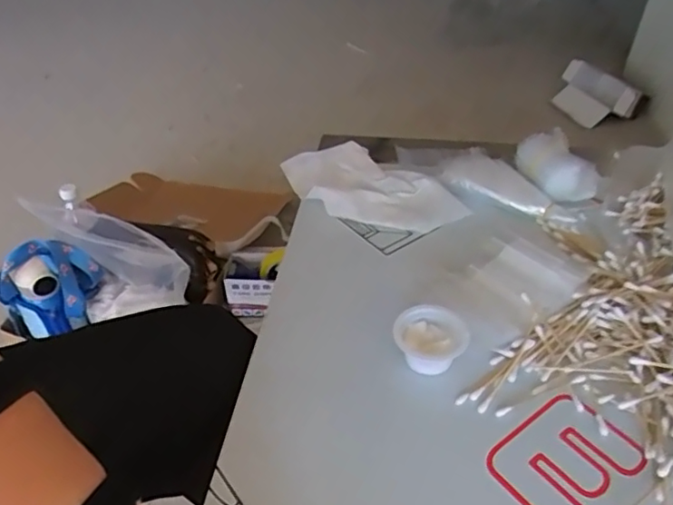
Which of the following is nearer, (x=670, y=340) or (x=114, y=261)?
(x=670, y=340)

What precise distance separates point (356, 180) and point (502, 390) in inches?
10.82

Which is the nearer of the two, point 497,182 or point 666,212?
point 666,212

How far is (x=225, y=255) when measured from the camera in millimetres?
1075

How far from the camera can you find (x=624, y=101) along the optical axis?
5.056 ft

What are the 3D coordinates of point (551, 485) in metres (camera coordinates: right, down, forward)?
(0.136, 0.147, 0.356)

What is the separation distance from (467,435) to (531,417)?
48mm

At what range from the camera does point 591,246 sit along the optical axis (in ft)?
1.682

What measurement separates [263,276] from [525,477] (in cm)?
72.3

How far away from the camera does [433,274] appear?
486mm

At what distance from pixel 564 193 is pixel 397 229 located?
173 mm

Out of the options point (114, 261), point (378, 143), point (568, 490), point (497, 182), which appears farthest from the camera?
point (114, 261)

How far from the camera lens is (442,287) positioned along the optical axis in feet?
1.492

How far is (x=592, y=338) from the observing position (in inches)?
16.95

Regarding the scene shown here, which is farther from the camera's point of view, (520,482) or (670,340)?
(670,340)

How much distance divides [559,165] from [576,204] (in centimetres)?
4.3

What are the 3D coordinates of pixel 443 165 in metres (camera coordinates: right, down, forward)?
(0.114, -0.092, 0.601)

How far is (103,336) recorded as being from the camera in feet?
1.431

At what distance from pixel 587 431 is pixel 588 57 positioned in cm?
156.5

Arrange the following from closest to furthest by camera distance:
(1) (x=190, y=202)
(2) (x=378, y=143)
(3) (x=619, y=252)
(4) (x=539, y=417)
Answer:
(4) (x=539, y=417) < (3) (x=619, y=252) < (2) (x=378, y=143) < (1) (x=190, y=202)

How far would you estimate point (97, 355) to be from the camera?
0.436m

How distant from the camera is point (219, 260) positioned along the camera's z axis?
1057 millimetres

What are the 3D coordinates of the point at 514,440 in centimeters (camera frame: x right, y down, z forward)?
(11.9, 12.5, 37.5)
